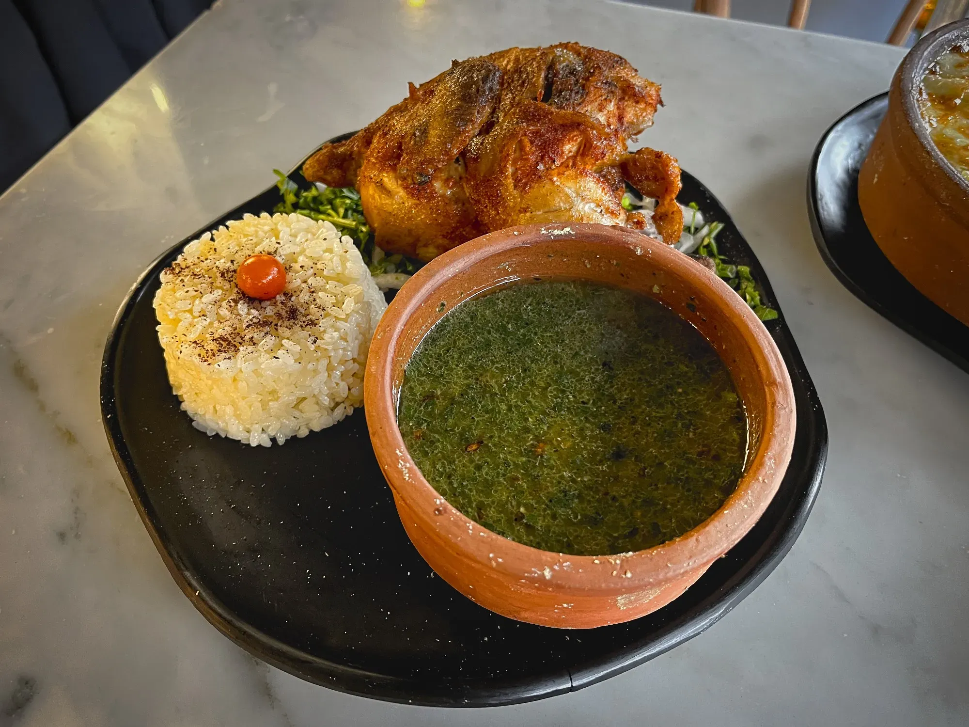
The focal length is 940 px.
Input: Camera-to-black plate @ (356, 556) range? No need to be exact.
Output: Approximately 37 cm.
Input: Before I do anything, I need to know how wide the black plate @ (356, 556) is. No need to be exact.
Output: Approximately 24 cm.
